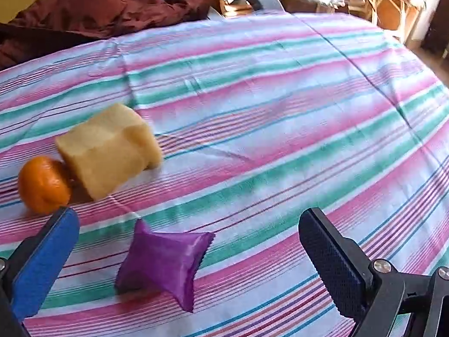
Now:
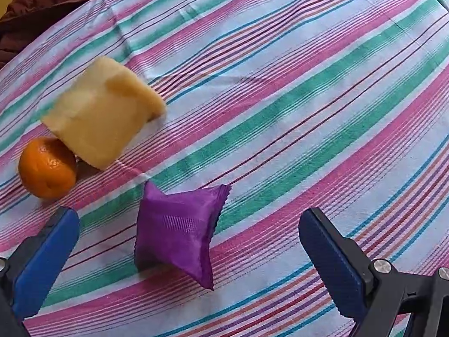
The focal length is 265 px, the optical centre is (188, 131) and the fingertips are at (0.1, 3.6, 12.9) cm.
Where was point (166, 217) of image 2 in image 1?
[159, 248]
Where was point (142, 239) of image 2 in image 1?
[132, 264]
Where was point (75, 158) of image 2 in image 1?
[72, 183]
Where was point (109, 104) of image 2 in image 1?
[121, 146]
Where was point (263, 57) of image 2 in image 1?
[248, 140]
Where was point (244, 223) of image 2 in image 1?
[216, 266]
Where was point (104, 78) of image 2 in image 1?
[125, 123]
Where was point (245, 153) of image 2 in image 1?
[223, 213]
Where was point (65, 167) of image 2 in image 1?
[64, 189]
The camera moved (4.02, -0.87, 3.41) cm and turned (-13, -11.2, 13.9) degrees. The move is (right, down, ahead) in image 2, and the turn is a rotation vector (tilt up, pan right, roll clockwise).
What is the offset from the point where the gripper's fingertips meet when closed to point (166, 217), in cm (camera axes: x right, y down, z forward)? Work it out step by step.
Same point in image 1: (159, 248)
Lens distortion: large, but it mostly cancels out here
With the camera's turn undone = (159, 248) rotated by (13, 11.2, -13.9) degrees = (231, 180)
Disparity in x = 231 - 166 = 65 px
Pixels from centre = 231 - 188 = 43 px
Depth = (focal length · move right - pixels from centre · move ahead) / disparity = (265 · 4.02 - 43 · 3.41) / 65 = (1065.3 - 146.63) / 65 = 918.67 / 65 = 14.1 cm
Right of the camera ≈ -1.2 cm
Down from the camera ≈ 4.8 cm
Offset = (right, down, depth) - fingertips = (-1.2, 4.8, 14.1) - (0.1, 3.6, 12.9) = (-1.3, 1.2, 1.2) cm
Would the fingertips close on that exact spot? maybe
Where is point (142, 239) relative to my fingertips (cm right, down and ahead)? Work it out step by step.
Same point in image 1: (132, 264)
Lens distortion: large, but it mostly cancels out here
With the camera's turn undone = (132, 264) rotated by (13, 11.2, -13.9) degrees = (210, 197)
Disparity in x = 210 - 142 = 68 px
Pixels from centre = 210 - 188 = 22 px
Depth = (focal length · move right - pixels from centre · move ahead) / disparity = (265 · 4.02 - 22 · 3.41) / 68 = (1065.3 - 75.02) / 68 = 990.28 / 68 = 14.6 cm
Right of the camera ≈ -2.7 cm
Down from the camera ≈ 6.4 cm
Offset = (right, down, depth) - fingertips = (-2.7, 6.4, 14.6) - (0.1, 3.6, 12.9) = (-2.8, 2.8, 1.7) cm
Would the fingertips close on that exact spot? no
